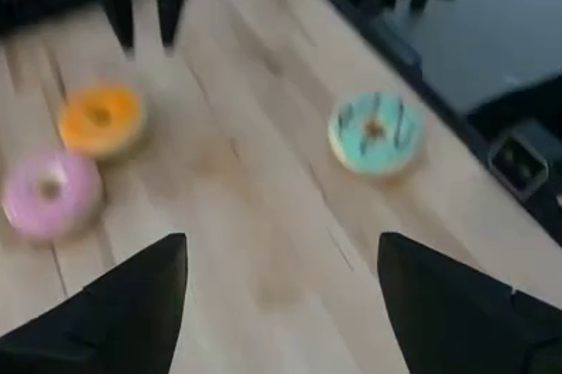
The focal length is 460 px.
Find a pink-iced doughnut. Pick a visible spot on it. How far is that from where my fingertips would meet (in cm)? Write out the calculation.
Where the fingertips would meet: pixel (287, 249), depth ≈ 11.0 cm
Pink-iced doughnut: pixel (54, 185), depth ≈ 39.4 cm
Ahead = object depth − fingertip depth = 39.4 − 11.0 = 28.4 cm
Right of the fingertips ≈ -17.5 cm
Down from the fingertips ≈ -0.5 cm
Total distance = √(ahead² + right² + down²) = √(28.4² + (-17.5)² + (-0.5)²) = 33.4 cm
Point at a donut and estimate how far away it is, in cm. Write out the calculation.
Location: (374, 122)
Opposite edges: (329, 134), (421, 134)
Size in pixels = 421 − 329 = 92 px
Real size ≈ 7.5 cm
Depth = focal length × real size ÷ size in pixels = 460 × 7.5 ÷ 92 = 37.5 cm
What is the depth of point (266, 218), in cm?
38.1
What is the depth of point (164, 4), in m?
0.37
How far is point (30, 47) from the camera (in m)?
0.52
